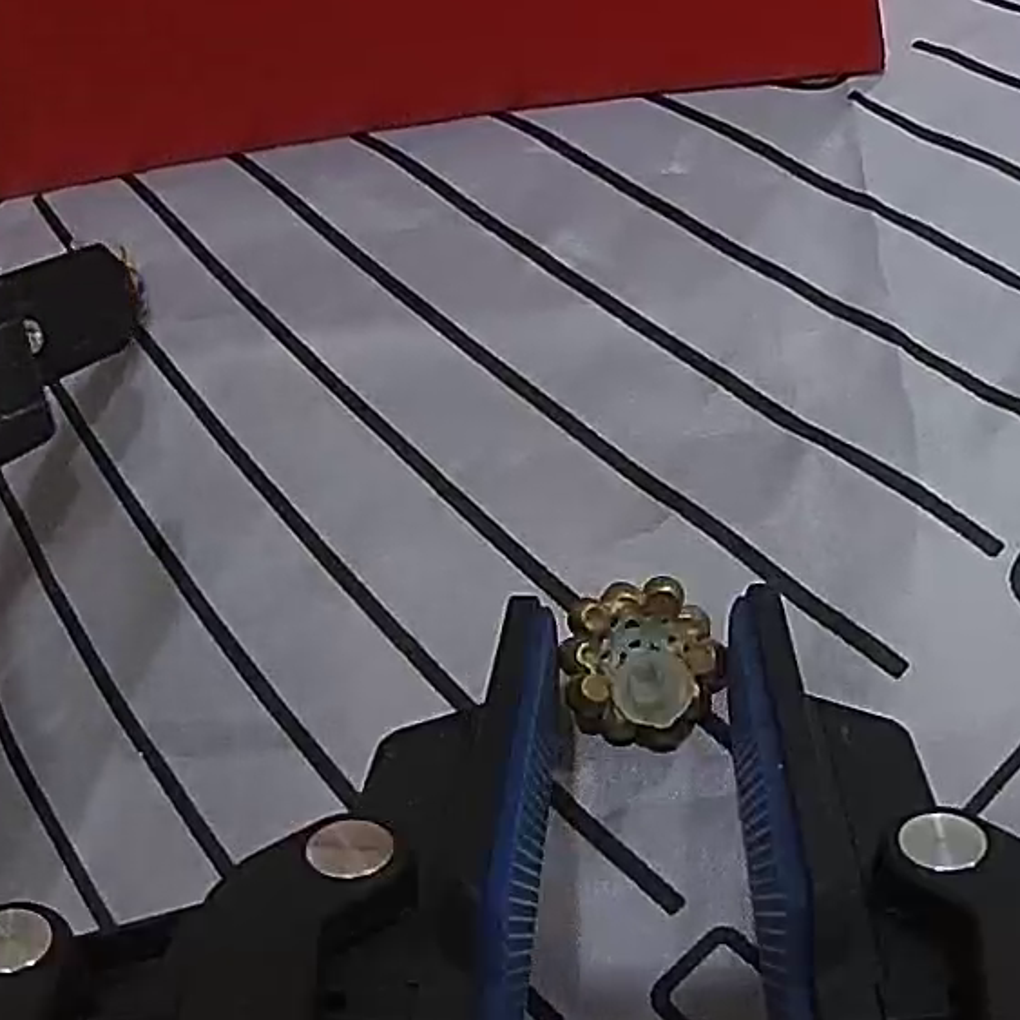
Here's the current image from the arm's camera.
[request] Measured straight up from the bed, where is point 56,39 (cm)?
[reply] 3.9
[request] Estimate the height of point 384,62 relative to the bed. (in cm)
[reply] 1.6
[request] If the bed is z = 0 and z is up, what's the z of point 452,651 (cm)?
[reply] 0.0
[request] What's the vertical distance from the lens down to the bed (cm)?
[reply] 12.0
